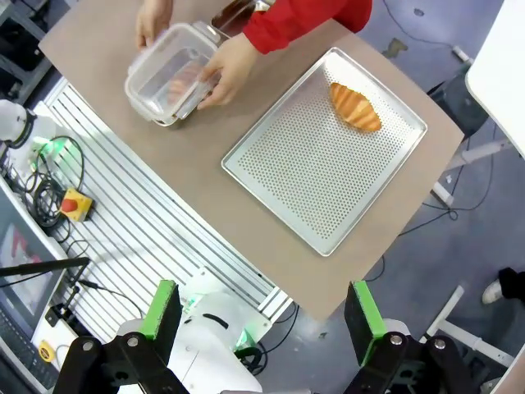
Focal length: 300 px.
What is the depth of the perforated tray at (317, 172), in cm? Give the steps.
Actual size ≈ 30.7 cm
Edges: (276, 102), (379, 194)
Size in pixels = √((379 − 276)² + (194 − 102)²) = 138 px
Distance from the camera = focal length × actual size ÷ size in pixels = 300 × 30.7 ÷ 138 = 66.7 cm
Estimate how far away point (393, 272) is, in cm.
149.4
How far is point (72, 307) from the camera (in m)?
0.74
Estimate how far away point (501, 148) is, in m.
0.82
